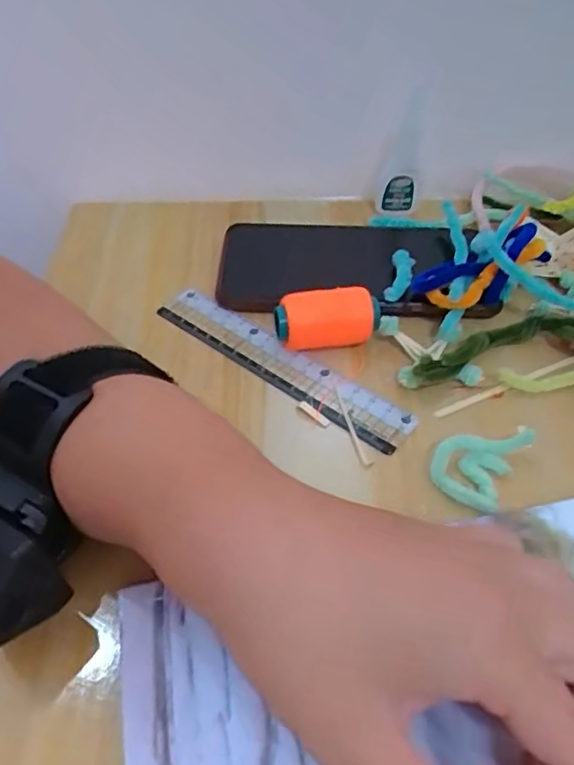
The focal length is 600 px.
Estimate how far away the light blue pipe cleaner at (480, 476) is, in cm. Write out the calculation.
Edge pixels: (435, 446), (529, 446)
True size ~ 4.3 cm
Size in pixels = 529 - 435 = 94 px
Depth = focal length * true size / size in pixels = 600 * 4.3 / 94 = 27.4 cm
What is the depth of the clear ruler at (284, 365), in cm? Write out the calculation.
Edge pixels: (171, 301), (404, 438)
True size ~ 14.5 cm
Size in pixels = sqrt((404 - 171)**2 + (438 - 301)**2) = 270 px
Depth = focal length * true size / size in pixels = 600 * 14.5 / 270 = 32.2 cm
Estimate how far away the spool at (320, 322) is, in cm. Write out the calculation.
Edge pixels: (274, 323), (378, 313)
True size ~ 5.7 cm
Size in pixels = sqrt((378 - 274)**2 + (323 - 313)**2) = 104 px
Depth = focal length * true size / size in pixels = 600 * 5.7 / 104 = 32.9 cm
